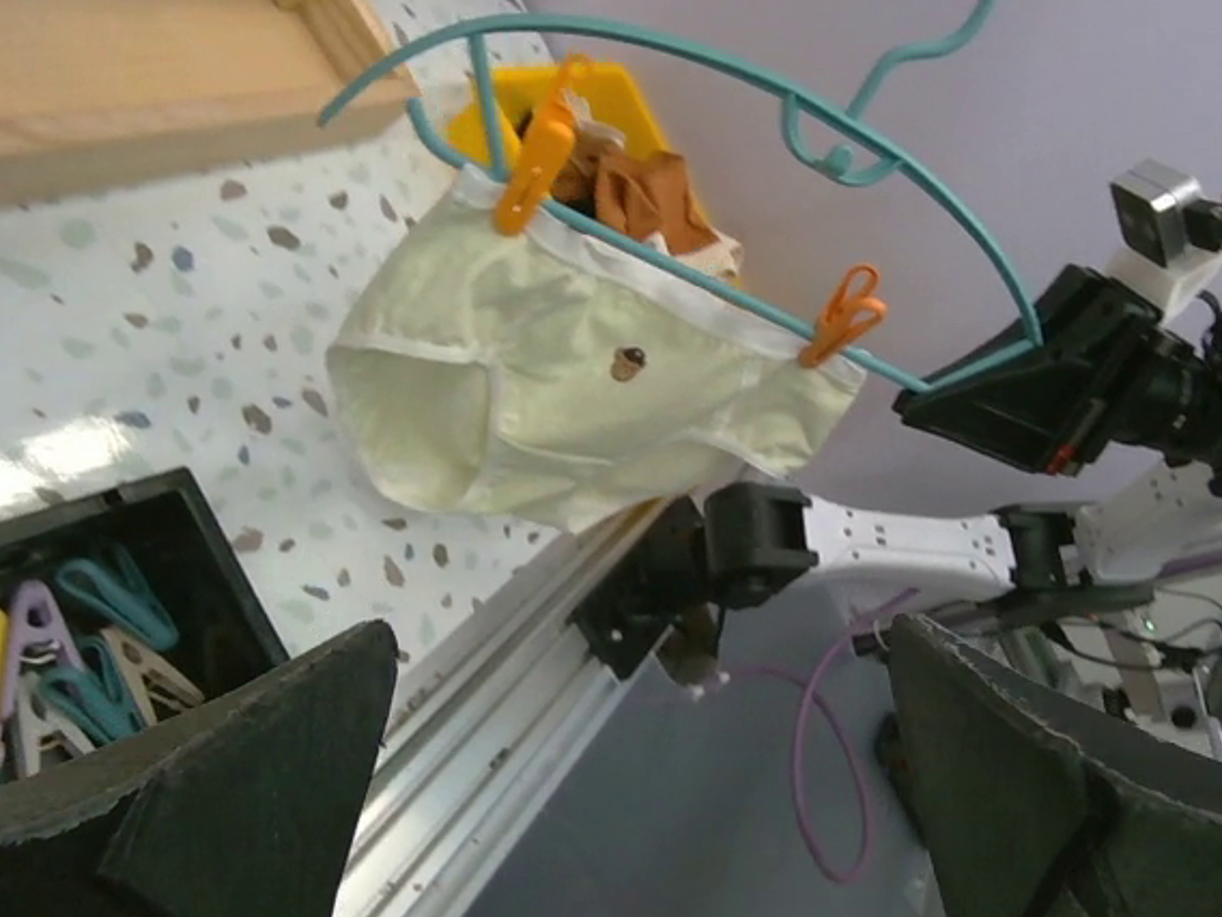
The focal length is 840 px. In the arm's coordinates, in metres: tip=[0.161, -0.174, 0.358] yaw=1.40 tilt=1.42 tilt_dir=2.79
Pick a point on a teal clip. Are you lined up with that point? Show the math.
Teal clip: at (119, 595)
Going straight down, the gripper lands at: (20, 804)
Gap right in the image: about 0.001 m
Gap up in the image: about 0.085 m
Image right, in the arm's axes = (cos(yaw), sin(yaw)) = (cos(1.40), sin(1.40)) = (0.170, 0.985)
Image up, in the arm's axes = (-sin(yaw), cos(yaw)) = (-0.985, 0.170)
Move = gap right * image right + gap up * image up = 0.001 * (0.170, 0.985) + 0.085 * (-0.985, 0.170) = (-0.084, 0.015) m
Target = tip + move = (0.161, -0.174) + (-0.084, 0.015) = (0.077, -0.159) m
Length of the move = sqrt((-0.084)^2 + 0.015^2) = 0.085 m
Lined up (within 0.02 m)? 0.085 >= 0.02, so no
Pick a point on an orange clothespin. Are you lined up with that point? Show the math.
Orange clothespin: at (855, 313)
Going straight down, the gripper lands at: (20, 804)
Gap right in the image: about 0.166 m
Gap up in the image: about 0.193 m
Image right, in the arm's axes = (cos(yaw), sin(yaw)) = (cos(1.40), sin(1.40)) = (0.170, 0.985)
Image up, in the arm's axes = (-sin(yaw), cos(yaw)) = (-0.985, 0.170)
Move = gap right * image right + gap up * image up = 0.166 * (0.170, 0.985) + 0.193 * (-0.985, 0.170) = (-0.162, 0.196) m
Target = tip + move = (0.161, -0.174) + (-0.162, 0.196) = (-0.001, 0.022) m
Length of the move = sqrt((-0.162)^2 + 0.196^2) = 0.254 m
Lined up (within 0.02 m)? 0.254 >= 0.02, so no
